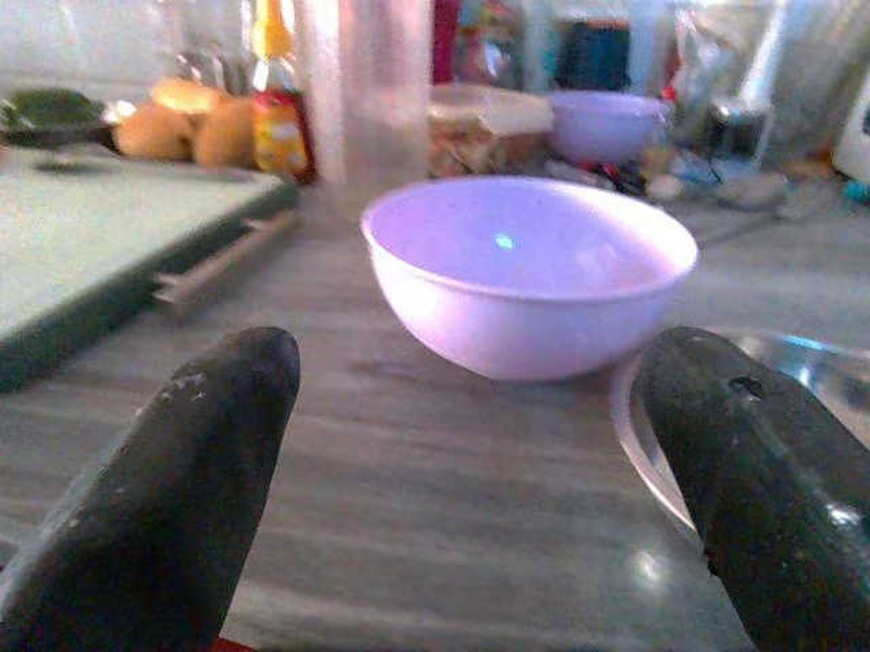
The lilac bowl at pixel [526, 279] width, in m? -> Around 0.115 m across.
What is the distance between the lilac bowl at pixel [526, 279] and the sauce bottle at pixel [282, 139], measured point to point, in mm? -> That's roughly 289 mm.
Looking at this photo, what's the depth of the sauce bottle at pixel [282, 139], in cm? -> 46.3 cm from the camera.
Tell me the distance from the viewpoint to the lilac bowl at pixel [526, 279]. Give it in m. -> Somewhere near 0.286 m.
